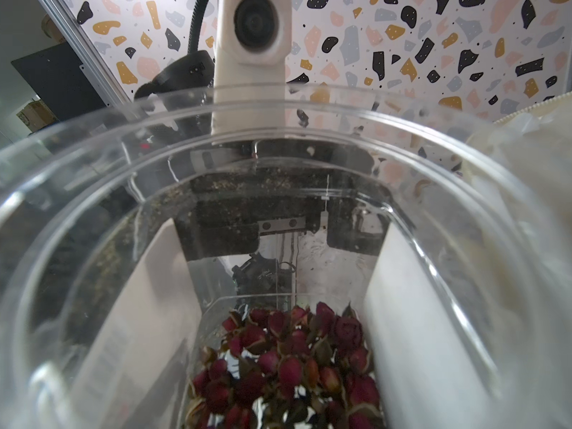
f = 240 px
- pixel (377, 74) vs pixel (162, 396) depth delta (cm): 52.0
- pixel (487, 76) vs pixel (321, 392) depth delta (cm): 49.2
- pixel (433, 58) vs pixel (327, 366) depth delta (cm): 47.7
- real distance pixel (321, 392) to pixel (487, 76) (cm): 76.2
